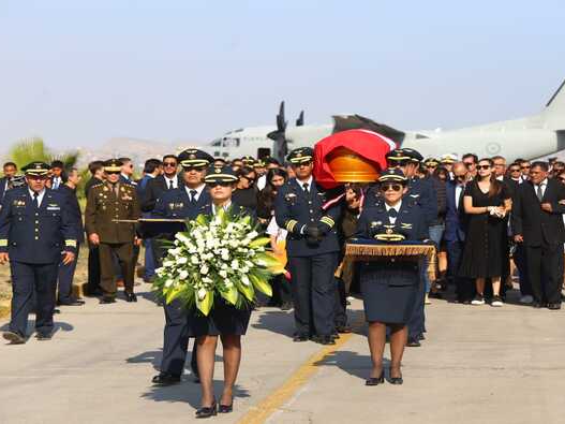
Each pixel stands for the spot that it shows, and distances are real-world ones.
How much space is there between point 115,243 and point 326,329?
5187mm

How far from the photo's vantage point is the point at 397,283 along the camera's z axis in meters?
9.69

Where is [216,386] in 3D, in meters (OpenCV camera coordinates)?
(-0.54, 1.42, 9.53)

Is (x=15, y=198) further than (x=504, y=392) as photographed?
Yes

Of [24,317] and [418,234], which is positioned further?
[24,317]

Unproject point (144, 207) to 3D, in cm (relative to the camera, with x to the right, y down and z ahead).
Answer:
(-218, -7, 1852)

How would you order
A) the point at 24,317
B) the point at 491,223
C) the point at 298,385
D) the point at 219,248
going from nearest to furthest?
the point at 219,248, the point at 298,385, the point at 24,317, the point at 491,223

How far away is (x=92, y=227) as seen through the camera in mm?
16597

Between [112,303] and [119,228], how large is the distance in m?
1.07

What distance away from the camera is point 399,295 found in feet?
31.7

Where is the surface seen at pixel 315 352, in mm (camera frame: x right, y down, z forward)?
(329, 1388, 11581)

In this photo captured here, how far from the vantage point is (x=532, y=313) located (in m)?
15.0

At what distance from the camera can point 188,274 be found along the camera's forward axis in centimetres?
810

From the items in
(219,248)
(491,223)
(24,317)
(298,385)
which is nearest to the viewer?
(219,248)

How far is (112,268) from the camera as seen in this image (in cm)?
1662

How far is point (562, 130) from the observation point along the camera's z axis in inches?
1798

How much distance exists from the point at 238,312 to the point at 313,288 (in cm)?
409

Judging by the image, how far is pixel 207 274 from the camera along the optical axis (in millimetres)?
8088

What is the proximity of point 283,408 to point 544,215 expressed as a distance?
26.7 ft

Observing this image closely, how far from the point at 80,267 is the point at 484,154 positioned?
26391 mm

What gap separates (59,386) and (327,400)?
2358 millimetres

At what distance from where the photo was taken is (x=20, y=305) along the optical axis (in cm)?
1246

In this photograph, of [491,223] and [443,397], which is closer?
[443,397]
